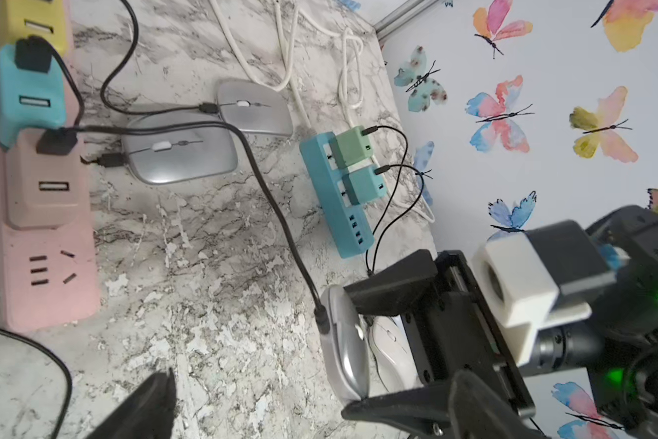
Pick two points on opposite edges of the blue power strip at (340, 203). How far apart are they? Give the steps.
Actual span ≈ 15.6 cm
Edge pixels: (315, 136), (360, 253)
Span in the image = √((360 - 315)² + (253 - 136)²) = 125 px
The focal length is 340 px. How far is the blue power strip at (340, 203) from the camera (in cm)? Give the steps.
Depth = focal length · actual span / span in the image = 340 · 15.6 / 125 = 42.4 cm
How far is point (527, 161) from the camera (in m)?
0.68
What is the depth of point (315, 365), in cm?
36.9
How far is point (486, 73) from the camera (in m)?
0.72
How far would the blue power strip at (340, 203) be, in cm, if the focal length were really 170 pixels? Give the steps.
Depth = focal length · actual span / span in the image = 170 · 15.6 / 125 = 21.2 cm
